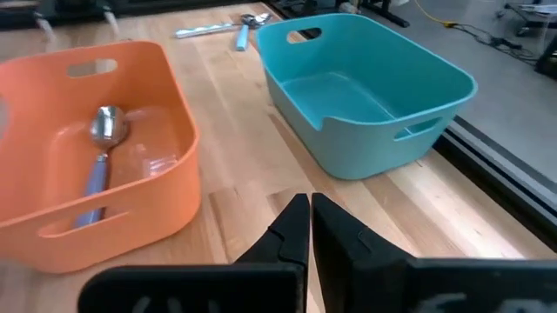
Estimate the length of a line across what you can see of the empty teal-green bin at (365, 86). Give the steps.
Physical span ≈ 20.8 cm
Edges: (257, 42), (433, 143)
Span in pixels = √((433 − 257)² + (143 − 42)²) = 203 px
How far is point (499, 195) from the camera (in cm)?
24.5
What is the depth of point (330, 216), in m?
0.082
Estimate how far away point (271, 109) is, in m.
0.343
